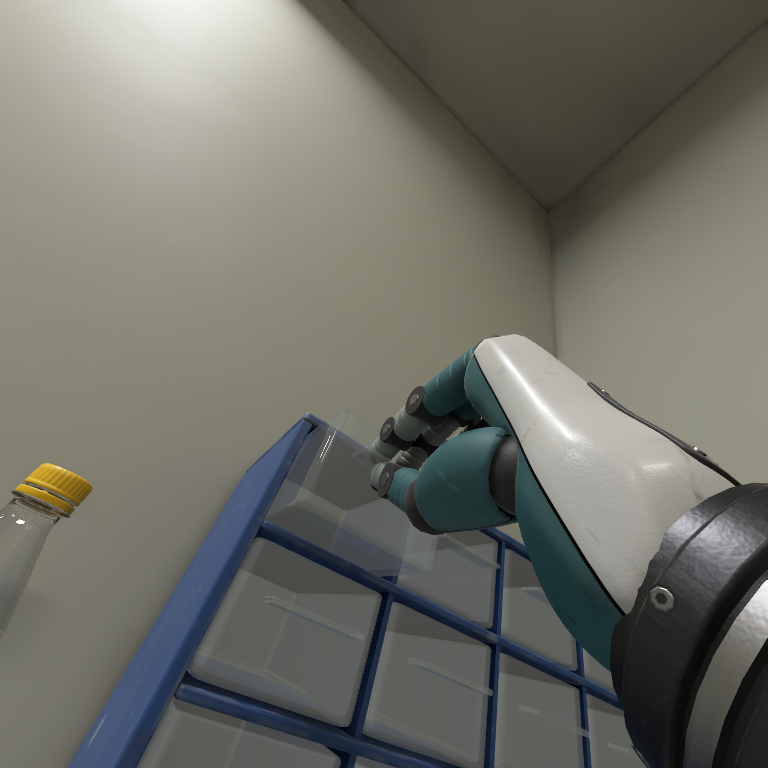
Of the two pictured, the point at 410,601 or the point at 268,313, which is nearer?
the point at 410,601

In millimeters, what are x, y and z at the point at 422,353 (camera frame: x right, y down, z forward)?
(70, -55, 624)

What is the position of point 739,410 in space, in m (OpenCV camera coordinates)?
(0.541, 0.040, 0.526)

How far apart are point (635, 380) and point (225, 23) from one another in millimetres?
1146

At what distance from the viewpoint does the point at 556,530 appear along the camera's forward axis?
7.1 centimetres

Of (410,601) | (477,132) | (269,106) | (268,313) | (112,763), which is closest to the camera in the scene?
(112,763)

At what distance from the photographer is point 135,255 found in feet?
1.330

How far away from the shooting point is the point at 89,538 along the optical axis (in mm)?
280

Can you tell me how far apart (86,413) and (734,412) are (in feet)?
2.746

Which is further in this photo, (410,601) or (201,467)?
(201,467)

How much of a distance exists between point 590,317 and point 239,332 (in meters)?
0.891

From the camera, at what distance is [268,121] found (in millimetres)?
671

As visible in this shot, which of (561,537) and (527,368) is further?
(527,368)

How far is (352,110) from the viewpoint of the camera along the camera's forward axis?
2.956 feet

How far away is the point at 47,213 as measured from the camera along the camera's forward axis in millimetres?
371

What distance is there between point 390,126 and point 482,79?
61.8cm

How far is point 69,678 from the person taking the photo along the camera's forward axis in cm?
24.4

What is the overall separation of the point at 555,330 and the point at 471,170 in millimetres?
667

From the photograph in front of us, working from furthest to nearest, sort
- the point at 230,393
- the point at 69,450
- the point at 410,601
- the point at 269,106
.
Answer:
the point at 269,106
the point at 230,393
the point at 69,450
the point at 410,601

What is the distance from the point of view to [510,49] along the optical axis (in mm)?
1224

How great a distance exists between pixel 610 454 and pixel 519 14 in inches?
67.35

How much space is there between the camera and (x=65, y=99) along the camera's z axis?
1.457 ft

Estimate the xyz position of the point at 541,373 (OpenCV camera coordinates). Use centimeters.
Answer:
(4.8, -0.3, 10.4)
